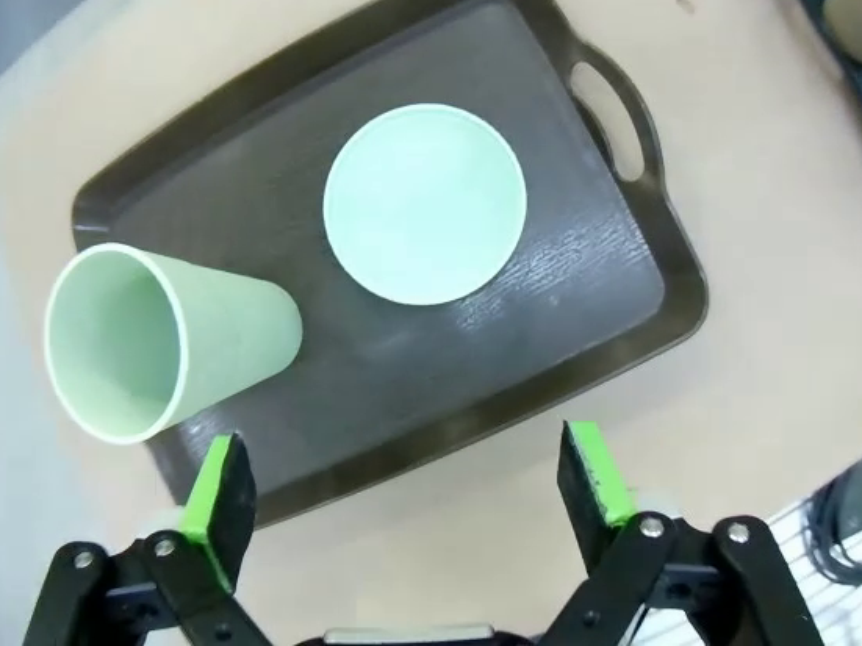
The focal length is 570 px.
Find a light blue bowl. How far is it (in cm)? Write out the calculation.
Location: (427, 188)
Edges: (425, 104), (425, 304)
Size in pixels = 304 - 104 = 200 px
Real size ≈ 13.1 cm
Distance from the camera = focal length * real size / size in pixels = 570 * 13.1 / 200 = 37.3 cm
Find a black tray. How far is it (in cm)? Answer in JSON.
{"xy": [391, 387], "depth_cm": 36.9}
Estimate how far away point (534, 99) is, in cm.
37.5
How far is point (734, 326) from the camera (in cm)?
34.5
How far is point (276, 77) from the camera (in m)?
0.397
